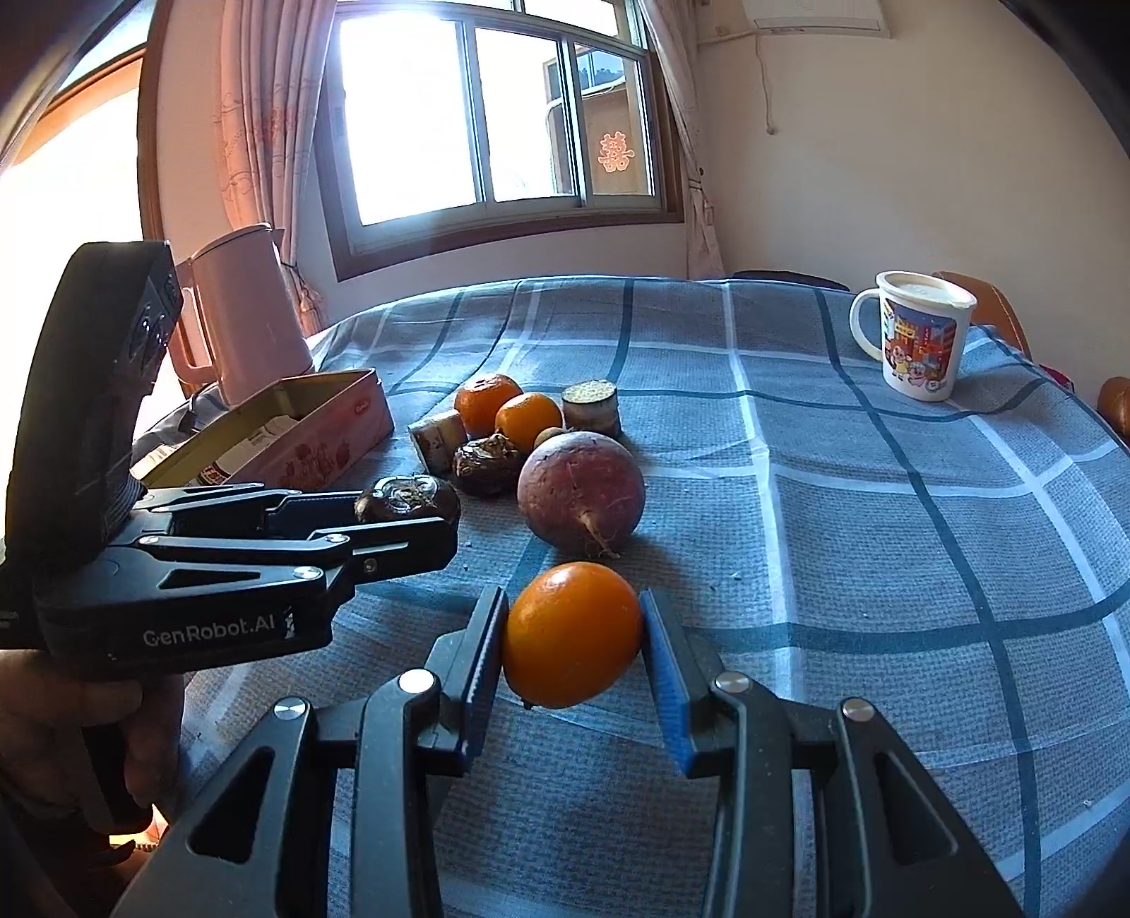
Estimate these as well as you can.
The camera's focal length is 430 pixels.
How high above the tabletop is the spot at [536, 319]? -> It's 21 mm up.
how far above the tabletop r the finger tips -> The tips are 26 mm up.
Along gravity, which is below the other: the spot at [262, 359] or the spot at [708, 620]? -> It's the spot at [708, 620].
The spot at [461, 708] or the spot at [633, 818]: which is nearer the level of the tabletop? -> It's the spot at [633, 818].
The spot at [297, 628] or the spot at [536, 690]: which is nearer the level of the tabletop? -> The spot at [536, 690] is lower.
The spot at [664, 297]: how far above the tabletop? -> Its height is 38 mm.
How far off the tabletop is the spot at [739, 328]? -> Its height is 17 mm.
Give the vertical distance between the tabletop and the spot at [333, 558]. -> Its height is 60 mm.
